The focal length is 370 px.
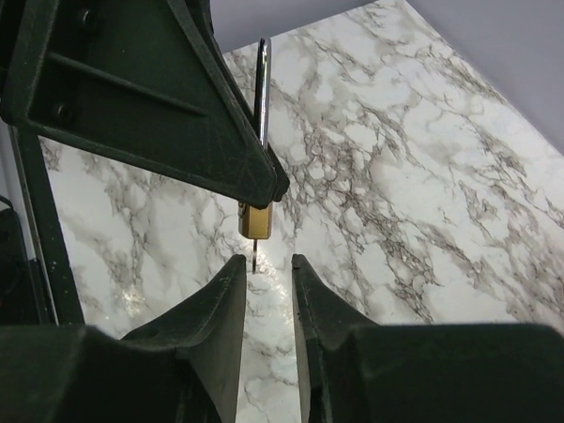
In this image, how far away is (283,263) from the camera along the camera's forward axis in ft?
1.58

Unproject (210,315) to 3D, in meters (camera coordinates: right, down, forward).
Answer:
(-0.017, 0.024, 0.086)

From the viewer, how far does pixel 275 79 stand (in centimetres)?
62.6

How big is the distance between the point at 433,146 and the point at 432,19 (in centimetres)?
29.4

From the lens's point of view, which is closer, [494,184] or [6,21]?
[6,21]

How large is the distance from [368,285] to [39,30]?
429 mm

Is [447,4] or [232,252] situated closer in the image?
[232,252]

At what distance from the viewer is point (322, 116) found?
589 millimetres

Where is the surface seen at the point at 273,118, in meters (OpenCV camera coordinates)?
(-0.014, -0.148, 0.589)

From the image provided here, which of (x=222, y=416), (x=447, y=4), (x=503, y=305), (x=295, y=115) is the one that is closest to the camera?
(x=222, y=416)

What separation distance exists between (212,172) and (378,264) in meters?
0.39

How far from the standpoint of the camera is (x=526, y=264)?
47.7 cm

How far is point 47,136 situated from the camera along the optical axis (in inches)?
4.55

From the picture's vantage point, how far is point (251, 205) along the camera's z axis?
0.13 m

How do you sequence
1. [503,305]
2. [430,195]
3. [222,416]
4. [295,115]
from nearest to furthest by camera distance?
[222,416] < [503,305] < [430,195] < [295,115]

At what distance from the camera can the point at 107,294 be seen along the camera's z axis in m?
0.47

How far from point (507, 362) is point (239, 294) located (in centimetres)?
11.0

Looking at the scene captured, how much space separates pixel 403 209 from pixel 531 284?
184mm

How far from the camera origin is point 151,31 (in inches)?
4.72

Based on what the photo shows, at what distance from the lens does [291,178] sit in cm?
53.8

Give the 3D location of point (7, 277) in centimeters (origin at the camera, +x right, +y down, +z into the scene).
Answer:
(-34.2, 8.2, 45.5)

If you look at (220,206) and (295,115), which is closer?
(220,206)

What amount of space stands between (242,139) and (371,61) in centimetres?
59.5
